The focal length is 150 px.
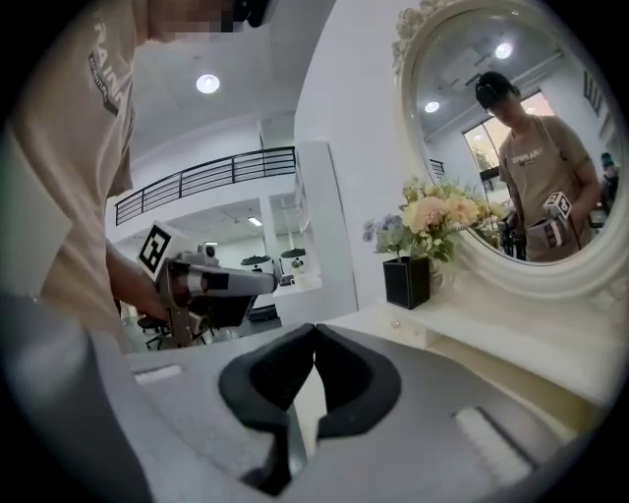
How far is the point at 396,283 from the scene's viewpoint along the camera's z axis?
0.35 metres

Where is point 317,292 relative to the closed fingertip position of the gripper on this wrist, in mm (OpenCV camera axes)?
(33, 266, 988)

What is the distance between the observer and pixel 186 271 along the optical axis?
0.15m

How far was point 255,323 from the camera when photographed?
225.3 centimetres

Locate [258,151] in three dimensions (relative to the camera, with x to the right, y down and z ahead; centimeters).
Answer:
(-139.0, -247.0, 319.7)

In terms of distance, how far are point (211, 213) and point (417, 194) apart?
4.28 meters

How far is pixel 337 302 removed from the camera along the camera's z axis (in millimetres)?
1116

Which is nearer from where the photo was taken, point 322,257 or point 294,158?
point 322,257

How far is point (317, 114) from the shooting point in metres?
1.14

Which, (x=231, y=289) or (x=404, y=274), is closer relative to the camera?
(x=231, y=289)

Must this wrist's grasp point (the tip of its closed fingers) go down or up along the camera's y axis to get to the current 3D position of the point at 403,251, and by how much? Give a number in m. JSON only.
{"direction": "up", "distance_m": 0.047}

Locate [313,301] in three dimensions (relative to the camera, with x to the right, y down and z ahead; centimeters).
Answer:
(-1.1, 39.0, 109.7)

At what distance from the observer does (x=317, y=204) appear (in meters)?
1.08

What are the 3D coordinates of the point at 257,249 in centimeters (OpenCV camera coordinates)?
(-230.0, -4.3, 571.4)

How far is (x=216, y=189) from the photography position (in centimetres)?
299.5

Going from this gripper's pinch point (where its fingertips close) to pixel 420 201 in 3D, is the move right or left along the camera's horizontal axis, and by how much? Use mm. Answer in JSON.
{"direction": "right", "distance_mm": 220}

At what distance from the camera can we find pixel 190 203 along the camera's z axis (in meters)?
2.93

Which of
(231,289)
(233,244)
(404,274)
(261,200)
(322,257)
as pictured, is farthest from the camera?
(233,244)

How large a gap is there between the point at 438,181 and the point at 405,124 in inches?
7.49

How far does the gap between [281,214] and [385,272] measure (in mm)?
4376

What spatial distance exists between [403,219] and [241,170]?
394.5cm

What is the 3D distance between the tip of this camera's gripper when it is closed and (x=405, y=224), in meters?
0.28

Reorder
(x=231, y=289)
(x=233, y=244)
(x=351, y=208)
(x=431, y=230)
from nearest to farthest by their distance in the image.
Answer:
(x=231, y=289), (x=431, y=230), (x=351, y=208), (x=233, y=244)

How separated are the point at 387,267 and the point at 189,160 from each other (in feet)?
17.29

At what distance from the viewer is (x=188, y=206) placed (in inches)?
115.05

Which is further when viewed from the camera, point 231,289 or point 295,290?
point 295,290

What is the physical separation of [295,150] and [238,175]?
59.79 inches
